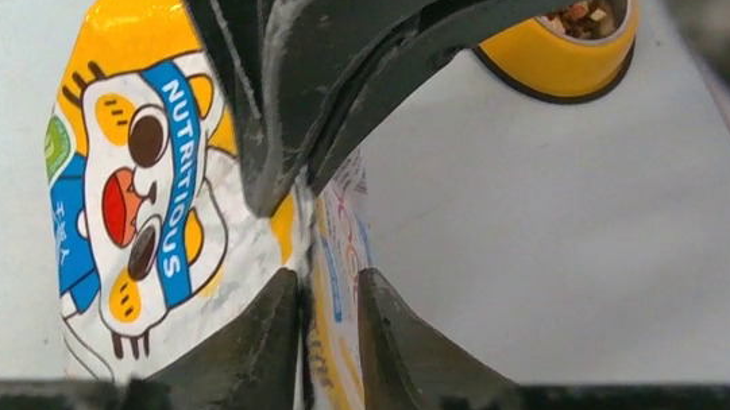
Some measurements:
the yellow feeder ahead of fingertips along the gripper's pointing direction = 342 millimetres
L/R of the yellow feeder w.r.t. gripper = right
